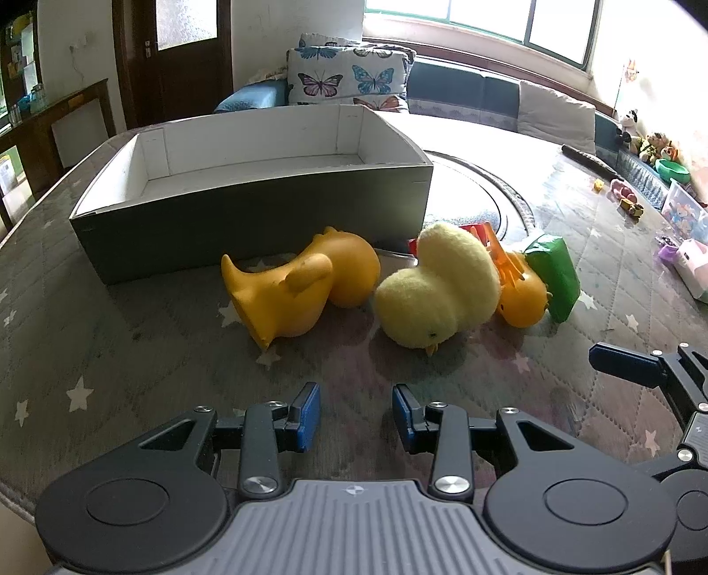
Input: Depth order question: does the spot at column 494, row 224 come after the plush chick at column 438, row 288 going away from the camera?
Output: yep
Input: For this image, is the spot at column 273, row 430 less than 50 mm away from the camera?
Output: nope
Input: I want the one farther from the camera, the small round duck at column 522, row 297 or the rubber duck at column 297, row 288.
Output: small round duck
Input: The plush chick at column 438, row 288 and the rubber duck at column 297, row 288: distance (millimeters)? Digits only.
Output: 75
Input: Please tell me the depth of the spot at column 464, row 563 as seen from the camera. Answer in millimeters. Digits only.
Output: 41
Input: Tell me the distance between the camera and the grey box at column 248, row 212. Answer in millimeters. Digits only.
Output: 207
